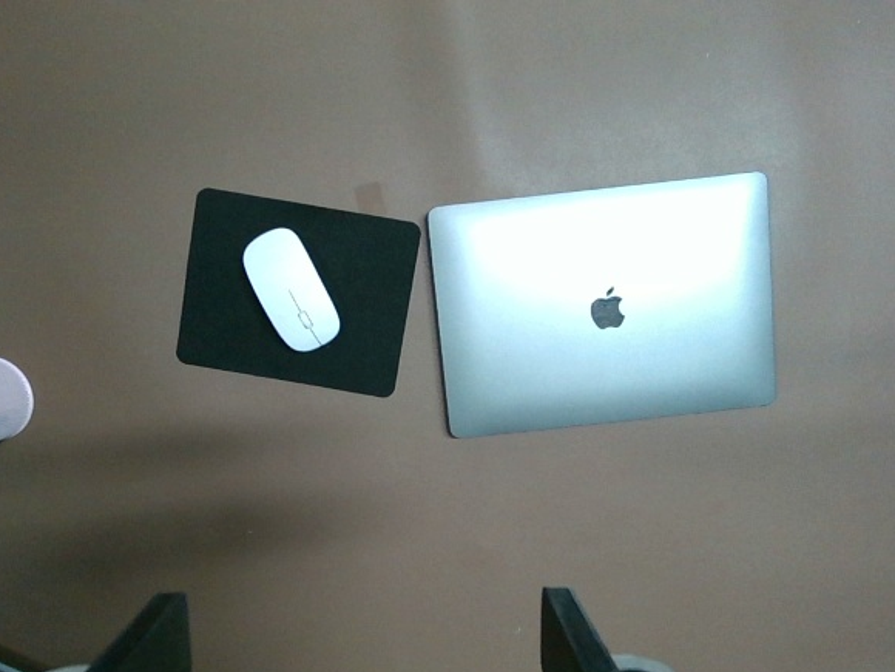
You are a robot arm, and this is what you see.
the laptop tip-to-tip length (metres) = 0.300
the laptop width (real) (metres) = 0.208
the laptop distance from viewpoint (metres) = 0.536
